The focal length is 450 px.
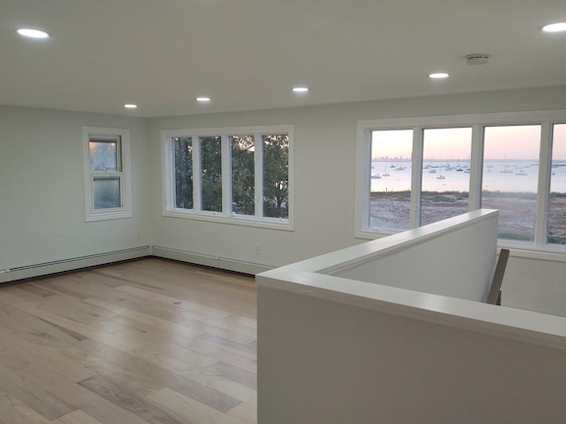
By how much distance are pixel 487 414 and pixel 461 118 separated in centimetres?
380

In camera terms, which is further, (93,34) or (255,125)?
(255,125)

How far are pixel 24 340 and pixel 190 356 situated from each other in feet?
5.09

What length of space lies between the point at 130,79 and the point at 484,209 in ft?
11.2

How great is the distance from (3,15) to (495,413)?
102 inches

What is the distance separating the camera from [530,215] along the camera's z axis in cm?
436

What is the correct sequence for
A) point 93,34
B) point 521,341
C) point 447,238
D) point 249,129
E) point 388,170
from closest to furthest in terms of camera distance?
point 521,341 < point 93,34 < point 447,238 < point 388,170 < point 249,129

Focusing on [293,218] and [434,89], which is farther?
[293,218]

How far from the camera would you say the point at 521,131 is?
14.3 feet

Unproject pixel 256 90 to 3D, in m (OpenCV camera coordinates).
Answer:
(-0.25, -1.17, 4.33)

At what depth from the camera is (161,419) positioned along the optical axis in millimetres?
2771

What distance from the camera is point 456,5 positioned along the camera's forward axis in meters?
1.94

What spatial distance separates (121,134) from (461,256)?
547 cm

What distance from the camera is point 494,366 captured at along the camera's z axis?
1.26 meters

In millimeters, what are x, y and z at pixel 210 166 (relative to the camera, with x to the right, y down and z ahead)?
(-1096, -695, 6871)

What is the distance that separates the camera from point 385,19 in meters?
2.15

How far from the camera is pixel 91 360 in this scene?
3.57 meters

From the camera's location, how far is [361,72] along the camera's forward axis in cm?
341

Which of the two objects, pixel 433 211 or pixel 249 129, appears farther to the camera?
pixel 249 129

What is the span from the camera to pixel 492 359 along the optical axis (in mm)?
1260

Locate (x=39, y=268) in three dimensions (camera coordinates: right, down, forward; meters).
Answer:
(-3.25, 0.75, 6.09)

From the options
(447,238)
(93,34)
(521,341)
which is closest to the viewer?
(521,341)

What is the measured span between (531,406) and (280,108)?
4997 mm
